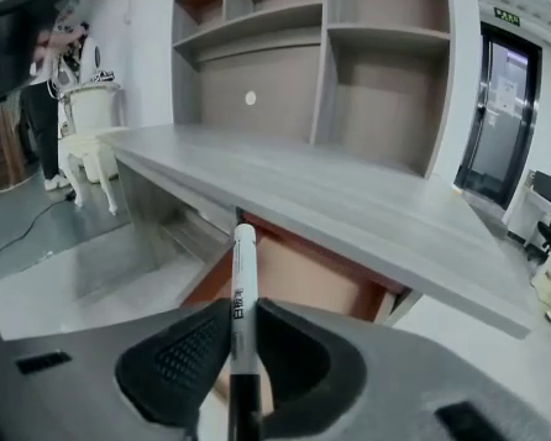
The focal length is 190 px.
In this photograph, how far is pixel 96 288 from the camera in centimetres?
70.3

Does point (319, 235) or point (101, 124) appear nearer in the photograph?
point (319, 235)

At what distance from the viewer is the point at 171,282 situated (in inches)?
36.02

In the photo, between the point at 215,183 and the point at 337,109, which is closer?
the point at 215,183

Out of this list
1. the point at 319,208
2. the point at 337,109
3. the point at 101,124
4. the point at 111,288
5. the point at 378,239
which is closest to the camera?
the point at 378,239

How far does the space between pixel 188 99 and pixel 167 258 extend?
88.4 centimetres

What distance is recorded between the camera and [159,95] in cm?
85.4

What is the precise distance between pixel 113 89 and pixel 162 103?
692 millimetres

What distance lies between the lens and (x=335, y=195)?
182 mm

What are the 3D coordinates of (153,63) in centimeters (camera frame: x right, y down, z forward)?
(-72.1, -99.0, 77.8)

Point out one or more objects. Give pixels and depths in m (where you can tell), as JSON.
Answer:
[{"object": "marker", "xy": [241, 306], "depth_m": 0.107}, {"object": "open drawer", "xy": [305, 277]}]

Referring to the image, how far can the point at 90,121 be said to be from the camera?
85.6cm

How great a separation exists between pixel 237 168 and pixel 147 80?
134.5 cm

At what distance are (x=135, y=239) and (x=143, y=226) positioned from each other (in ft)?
0.294

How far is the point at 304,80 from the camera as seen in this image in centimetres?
47.3

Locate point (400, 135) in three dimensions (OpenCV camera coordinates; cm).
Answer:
(32.3, -20.7, 41.3)

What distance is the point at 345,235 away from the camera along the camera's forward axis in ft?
0.416

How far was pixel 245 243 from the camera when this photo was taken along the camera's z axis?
130 millimetres
